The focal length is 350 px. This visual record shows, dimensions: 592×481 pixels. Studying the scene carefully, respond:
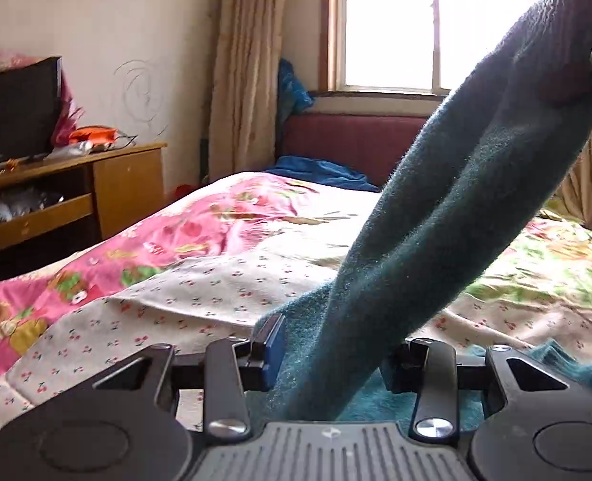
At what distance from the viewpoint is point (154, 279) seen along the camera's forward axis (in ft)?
1.581

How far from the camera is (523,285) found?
0.448 metres

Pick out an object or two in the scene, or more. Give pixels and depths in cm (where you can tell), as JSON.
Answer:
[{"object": "teal knit garment", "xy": [446, 206]}, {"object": "dark red headboard", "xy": [356, 135], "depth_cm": 199.4}, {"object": "wooden cabinet", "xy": [128, 182], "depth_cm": 117.4}, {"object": "dark TV", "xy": [0, 116]}, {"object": "floral quilt", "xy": [173, 258], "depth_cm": 61.4}]

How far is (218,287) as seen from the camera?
1.406 feet

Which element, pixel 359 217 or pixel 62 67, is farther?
pixel 62 67

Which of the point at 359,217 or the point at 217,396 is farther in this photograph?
the point at 359,217

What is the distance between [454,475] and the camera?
45 mm

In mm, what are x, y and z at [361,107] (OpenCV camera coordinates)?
(401, -838, 2087)

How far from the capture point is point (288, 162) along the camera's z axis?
2.005 metres

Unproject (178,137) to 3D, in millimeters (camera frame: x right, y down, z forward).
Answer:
(-744, -642, 2073)

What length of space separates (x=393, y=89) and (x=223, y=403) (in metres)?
2.323

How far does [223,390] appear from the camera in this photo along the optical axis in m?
0.076

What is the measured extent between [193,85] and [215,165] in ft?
1.849

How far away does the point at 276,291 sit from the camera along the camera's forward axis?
424 millimetres

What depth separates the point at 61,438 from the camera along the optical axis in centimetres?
5.0

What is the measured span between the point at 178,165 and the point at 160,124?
303 millimetres

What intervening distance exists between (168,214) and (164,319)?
489 mm
